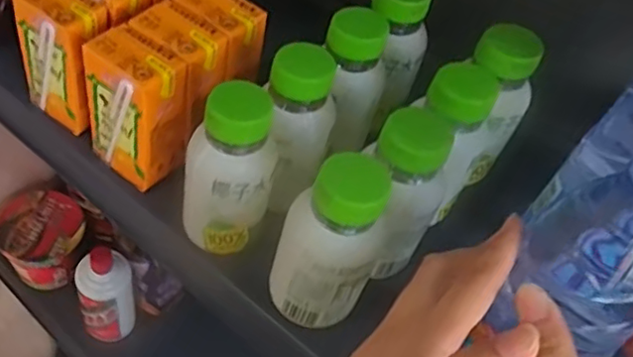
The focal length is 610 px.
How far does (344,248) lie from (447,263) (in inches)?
2.26

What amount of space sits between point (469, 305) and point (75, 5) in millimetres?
335

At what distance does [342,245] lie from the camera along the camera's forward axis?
356mm

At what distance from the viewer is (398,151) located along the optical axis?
377 mm

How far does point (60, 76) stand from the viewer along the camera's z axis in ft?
1.50

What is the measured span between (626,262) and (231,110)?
21.0cm

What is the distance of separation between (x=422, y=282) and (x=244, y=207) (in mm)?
126

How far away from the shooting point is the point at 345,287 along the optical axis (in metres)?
0.38

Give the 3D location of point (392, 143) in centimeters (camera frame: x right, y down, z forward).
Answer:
(4.2, -2.0, 37.6)

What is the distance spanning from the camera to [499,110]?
465 mm

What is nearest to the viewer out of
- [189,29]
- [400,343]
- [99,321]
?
[400,343]

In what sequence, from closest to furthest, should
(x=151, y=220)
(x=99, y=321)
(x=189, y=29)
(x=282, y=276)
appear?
1. (x=282, y=276)
2. (x=189, y=29)
3. (x=151, y=220)
4. (x=99, y=321)

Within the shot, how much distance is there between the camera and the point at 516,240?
12.80 inches

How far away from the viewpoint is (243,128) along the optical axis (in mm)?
364

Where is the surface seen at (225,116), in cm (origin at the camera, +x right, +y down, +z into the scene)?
(-5.5, -3.7, 36.2)

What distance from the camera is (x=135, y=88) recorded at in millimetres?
396

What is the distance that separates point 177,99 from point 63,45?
96mm

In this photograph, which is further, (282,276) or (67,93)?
(67,93)

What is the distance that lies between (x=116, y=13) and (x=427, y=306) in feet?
1.00

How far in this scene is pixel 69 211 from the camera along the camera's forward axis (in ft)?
2.93

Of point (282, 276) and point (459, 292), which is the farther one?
point (282, 276)

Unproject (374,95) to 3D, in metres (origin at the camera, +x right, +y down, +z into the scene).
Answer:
(0.039, -0.060, 0.465)
